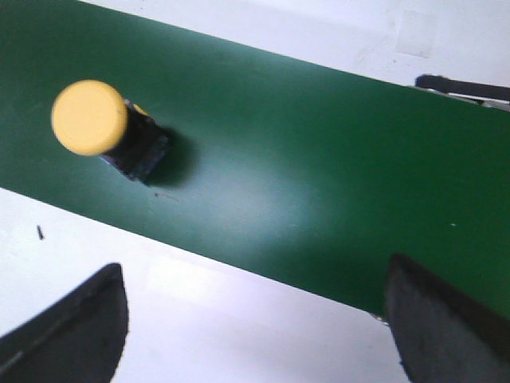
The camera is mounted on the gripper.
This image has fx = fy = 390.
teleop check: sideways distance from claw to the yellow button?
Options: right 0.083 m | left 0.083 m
left 0.083 m

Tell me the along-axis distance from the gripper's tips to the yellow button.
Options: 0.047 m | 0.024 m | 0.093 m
0.093 m

